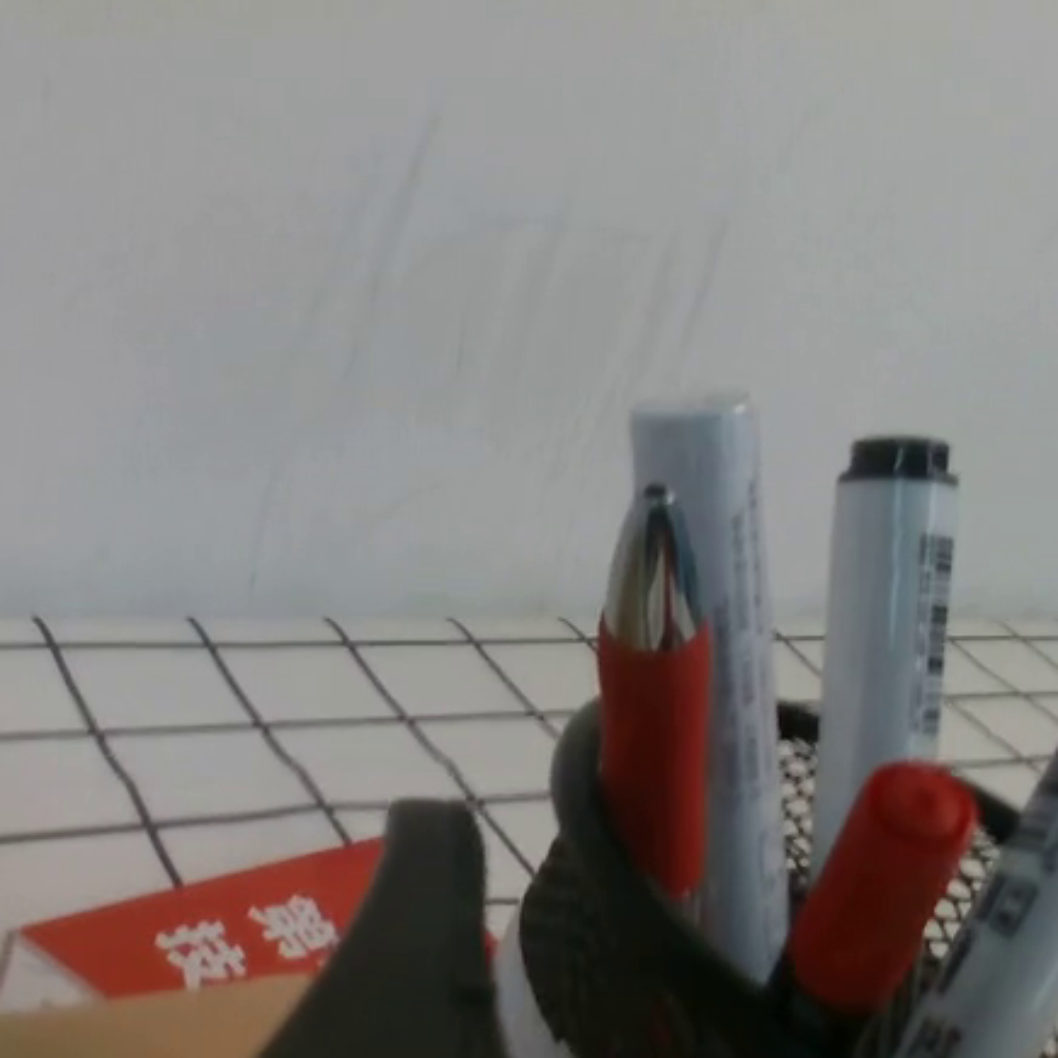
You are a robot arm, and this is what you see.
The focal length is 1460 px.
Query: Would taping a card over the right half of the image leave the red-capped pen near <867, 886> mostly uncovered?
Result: no
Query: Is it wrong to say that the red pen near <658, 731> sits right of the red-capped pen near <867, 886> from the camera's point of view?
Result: yes
